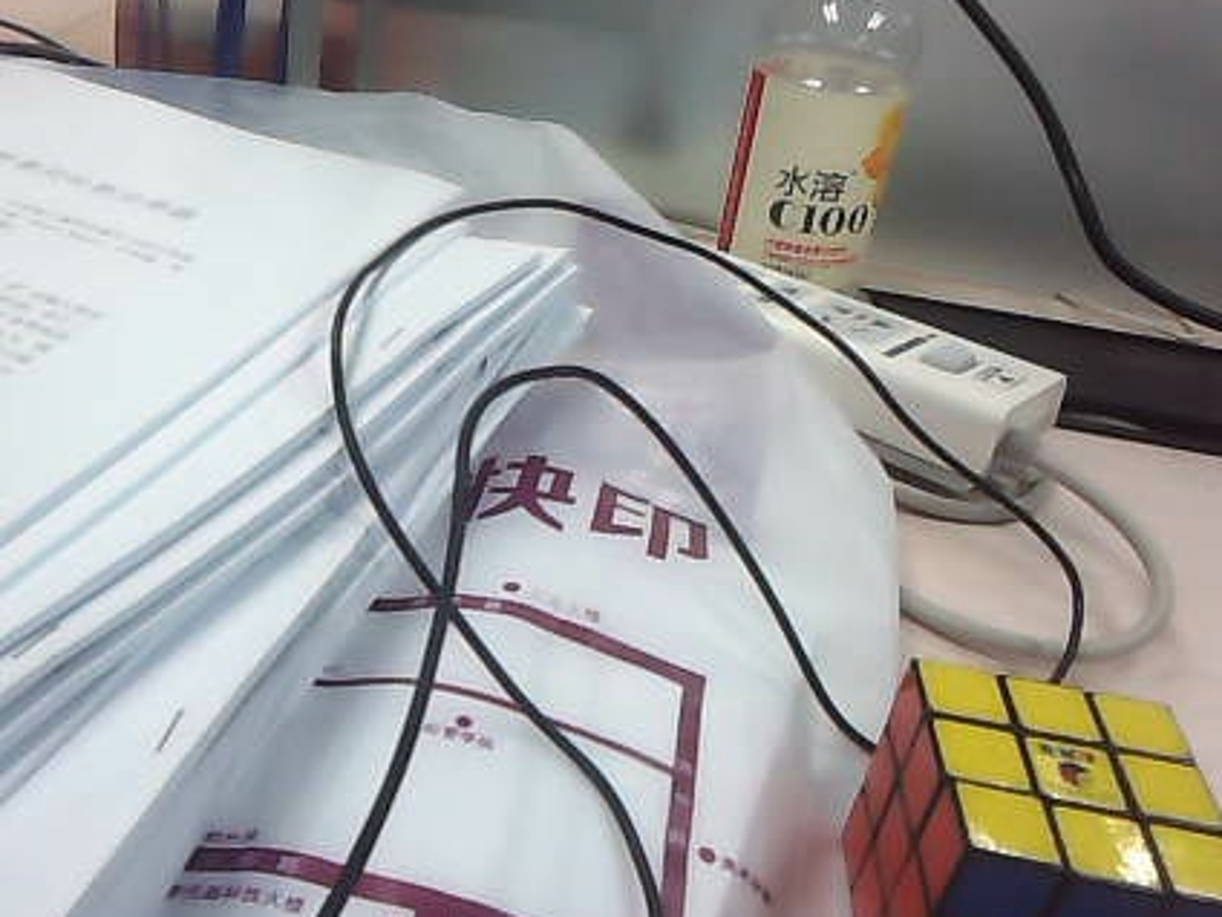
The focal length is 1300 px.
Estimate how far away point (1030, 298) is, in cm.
65.0
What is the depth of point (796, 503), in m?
0.391
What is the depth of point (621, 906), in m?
0.258
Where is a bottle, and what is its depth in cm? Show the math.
Pixel: (828, 87)
Edges: (777, 29), (911, 63)
Span in pixels = √((911 − 777)² + (63 − 29)²) = 138 px
Actual span ≈ 5.4 cm
Depth = focal length × actual span / span in pixels = 1300 × 5.4 / 138 = 50.9 cm
